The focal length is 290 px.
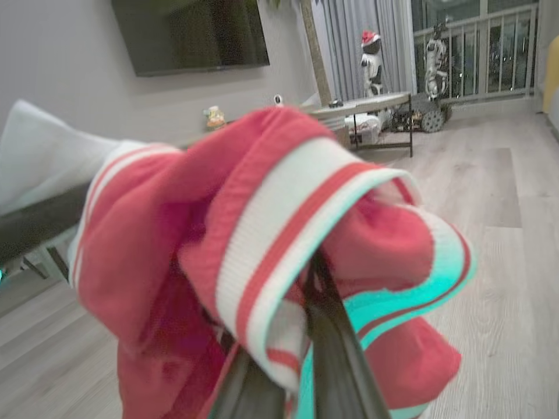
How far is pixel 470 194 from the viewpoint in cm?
135.6

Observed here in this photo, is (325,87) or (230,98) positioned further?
(325,87)

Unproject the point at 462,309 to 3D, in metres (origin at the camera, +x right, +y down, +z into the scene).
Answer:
(0.499, 0.273, 0.757)

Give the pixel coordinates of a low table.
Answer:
(369, 105)

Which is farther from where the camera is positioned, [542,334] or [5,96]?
[5,96]

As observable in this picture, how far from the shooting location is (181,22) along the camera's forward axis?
1800 millimetres

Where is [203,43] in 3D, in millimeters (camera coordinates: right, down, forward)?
(-494, -1085, 1925)

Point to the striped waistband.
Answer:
(287, 233)

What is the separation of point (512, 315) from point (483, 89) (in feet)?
10.44

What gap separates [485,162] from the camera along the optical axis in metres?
1.69

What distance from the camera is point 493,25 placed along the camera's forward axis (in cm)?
271.0

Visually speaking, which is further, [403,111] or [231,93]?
[403,111]

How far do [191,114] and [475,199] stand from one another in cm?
173.6

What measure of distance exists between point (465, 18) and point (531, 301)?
10.881 feet

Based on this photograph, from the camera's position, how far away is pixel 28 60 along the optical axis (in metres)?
1.33

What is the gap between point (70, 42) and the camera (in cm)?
144.3

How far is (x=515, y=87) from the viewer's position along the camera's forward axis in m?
2.77

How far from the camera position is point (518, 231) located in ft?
3.28

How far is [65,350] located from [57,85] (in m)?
1.18
